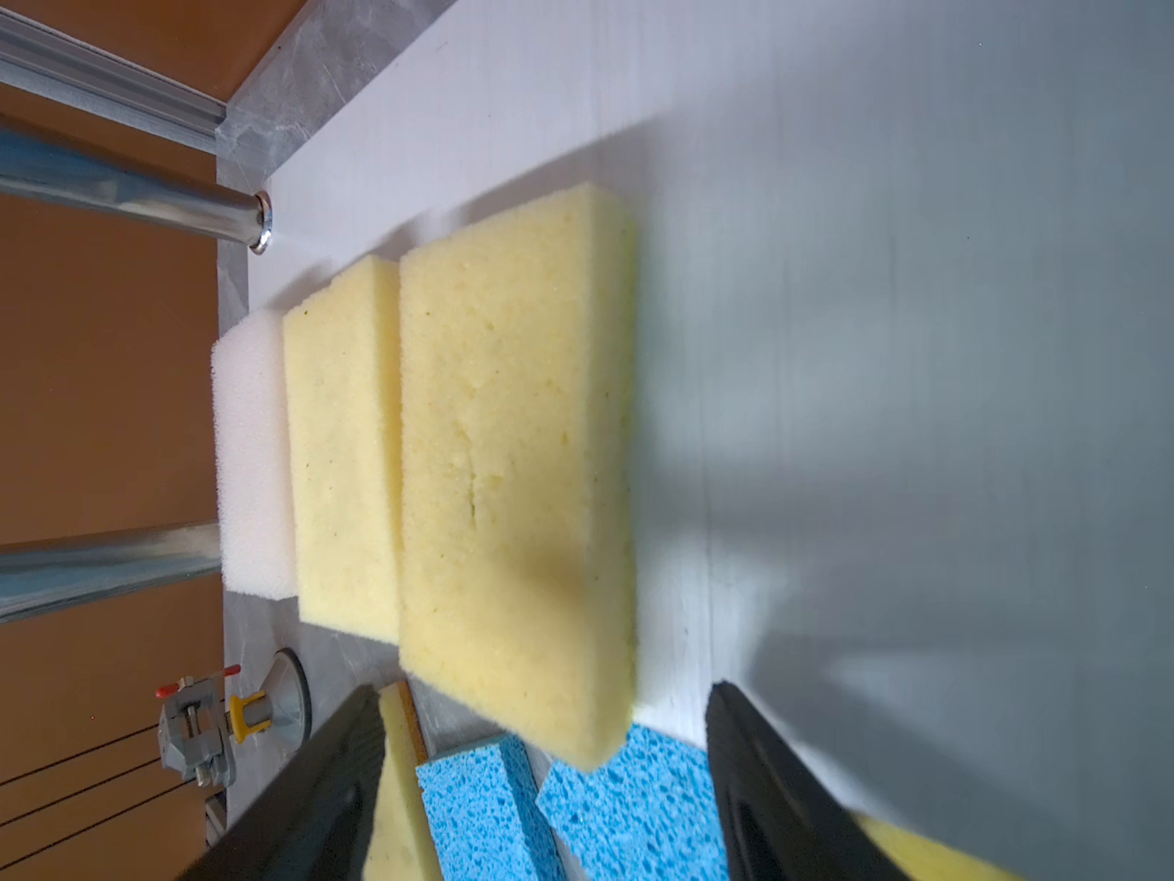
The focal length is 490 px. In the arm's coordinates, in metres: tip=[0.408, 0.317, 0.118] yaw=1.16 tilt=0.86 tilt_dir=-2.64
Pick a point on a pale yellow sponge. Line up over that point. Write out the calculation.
Pale yellow sponge: pixel (518, 295)
Spot straight below the gripper: (584, 681)
Gap right in the image ≈ -0.015 m
Gap up in the image ≈ 0.079 m
Image right, in the arm's axes = (cos(yaw), sin(yaw)) = (cos(1.16), sin(1.16)) = (0.399, 0.917)
Image up, in the arm's axes = (-sin(yaw), cos(yaw)) = (-0.917, 0.399)
Move = gap right · image right + gap up · image up = -0.015 · (0.399, 0.917) + 0.079 · (-0.917, 0.399) = (-0.078, 0.018) m
Goal = tip + move = (0.408, 0.317) + (-0.078, 0.018) = (0.330, 0.335) m
Distance to move = √((-0.078)² + 0.018²) = 0.080 m
Lined up before moving (within 0.02 m)? 0.080 ≥ 0.02, so no
